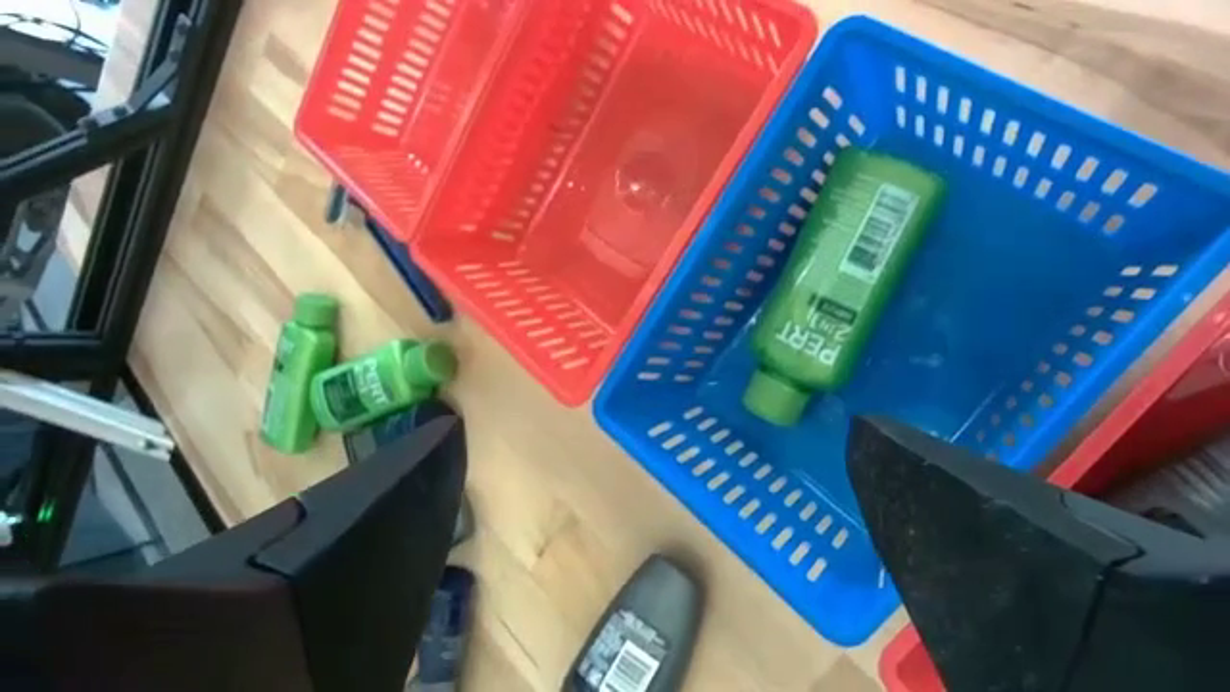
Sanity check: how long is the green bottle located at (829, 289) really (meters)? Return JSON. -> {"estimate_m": 0.098}
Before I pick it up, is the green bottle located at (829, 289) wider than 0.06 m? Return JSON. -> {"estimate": false}
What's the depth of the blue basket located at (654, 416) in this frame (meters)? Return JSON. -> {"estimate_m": 0.234}
